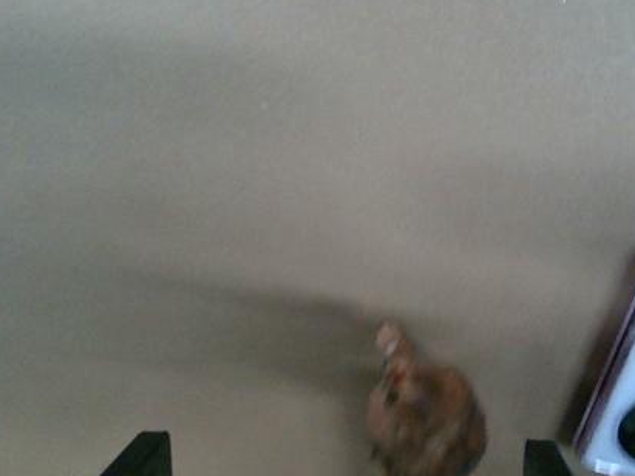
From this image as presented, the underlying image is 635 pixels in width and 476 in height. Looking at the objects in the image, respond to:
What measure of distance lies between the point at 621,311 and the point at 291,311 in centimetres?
11.3

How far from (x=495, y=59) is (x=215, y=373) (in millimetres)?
144

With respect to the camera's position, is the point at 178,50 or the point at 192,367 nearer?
the point at 178,50

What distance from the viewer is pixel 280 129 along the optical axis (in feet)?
0.630

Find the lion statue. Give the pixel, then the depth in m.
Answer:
(424, 450), 0.167 m

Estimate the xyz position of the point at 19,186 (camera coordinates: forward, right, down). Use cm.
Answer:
(21.1, -9.8, -1.7)

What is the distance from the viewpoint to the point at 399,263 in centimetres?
19.9

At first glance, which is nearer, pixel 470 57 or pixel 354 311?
pixel 470 57

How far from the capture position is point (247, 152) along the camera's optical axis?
0.642 feet

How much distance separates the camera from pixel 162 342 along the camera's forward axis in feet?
0.724

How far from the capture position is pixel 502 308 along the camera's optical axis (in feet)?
0.651

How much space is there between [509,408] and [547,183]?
83mm

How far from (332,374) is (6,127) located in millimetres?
135

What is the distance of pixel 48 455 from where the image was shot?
24.3cm

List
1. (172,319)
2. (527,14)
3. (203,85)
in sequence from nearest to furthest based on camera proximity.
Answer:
(527,14) < (203,85) < (172,319)

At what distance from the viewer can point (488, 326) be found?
0.660ft

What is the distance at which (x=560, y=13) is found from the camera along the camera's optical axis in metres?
0.169

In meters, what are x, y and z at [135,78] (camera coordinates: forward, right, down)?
(0.194, -0.056, -0.050)
